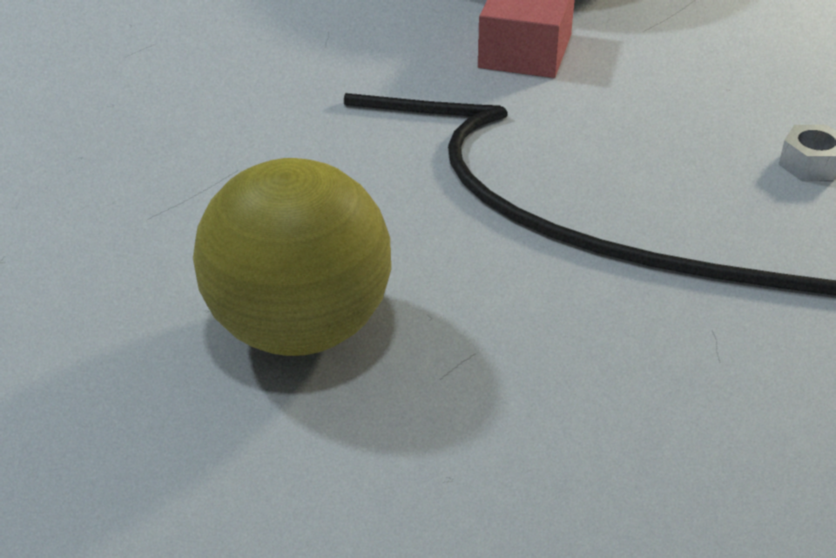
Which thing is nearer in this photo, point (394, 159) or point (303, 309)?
point (303, 309)

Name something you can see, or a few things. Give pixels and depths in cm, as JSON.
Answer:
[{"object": "block", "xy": [524, 36], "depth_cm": 58.8}, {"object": "nut", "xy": [810, 153], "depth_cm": 52.2}]

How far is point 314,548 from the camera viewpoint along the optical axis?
0.378 metres

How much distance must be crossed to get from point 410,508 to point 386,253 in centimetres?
9.3

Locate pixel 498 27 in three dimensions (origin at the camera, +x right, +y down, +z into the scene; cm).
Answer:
(4.1, -12.7, 58.9)

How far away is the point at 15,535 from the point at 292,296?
0.393 ft

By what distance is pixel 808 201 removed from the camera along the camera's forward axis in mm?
517

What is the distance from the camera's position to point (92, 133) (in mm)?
564

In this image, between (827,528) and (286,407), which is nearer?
(827,528)

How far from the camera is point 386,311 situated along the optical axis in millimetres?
465

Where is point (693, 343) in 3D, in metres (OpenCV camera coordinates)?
(0.106, 0.025, 0.449)

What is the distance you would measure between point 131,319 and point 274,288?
92mm

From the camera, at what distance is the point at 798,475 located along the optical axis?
39.9 centimetres

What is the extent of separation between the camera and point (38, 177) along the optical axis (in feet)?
1.762

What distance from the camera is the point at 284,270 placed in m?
0.398

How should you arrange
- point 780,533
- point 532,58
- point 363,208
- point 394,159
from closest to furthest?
point 780,533 → point 363,208 → point 394,159 → point 532,58

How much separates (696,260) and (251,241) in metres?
0.188

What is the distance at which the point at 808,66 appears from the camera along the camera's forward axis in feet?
1.987
